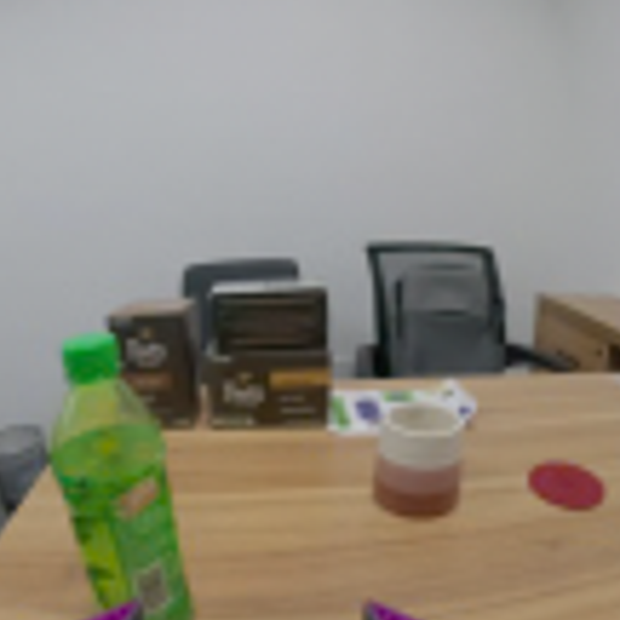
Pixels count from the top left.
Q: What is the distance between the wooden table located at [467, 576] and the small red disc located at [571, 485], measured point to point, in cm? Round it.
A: 19
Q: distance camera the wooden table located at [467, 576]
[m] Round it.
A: 0.32
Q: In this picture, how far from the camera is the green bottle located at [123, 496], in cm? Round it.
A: 22
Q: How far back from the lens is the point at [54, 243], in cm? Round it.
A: 171
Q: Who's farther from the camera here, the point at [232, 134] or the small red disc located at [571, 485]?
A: point at [232, 134]
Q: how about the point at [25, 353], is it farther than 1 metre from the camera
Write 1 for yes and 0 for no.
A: 1
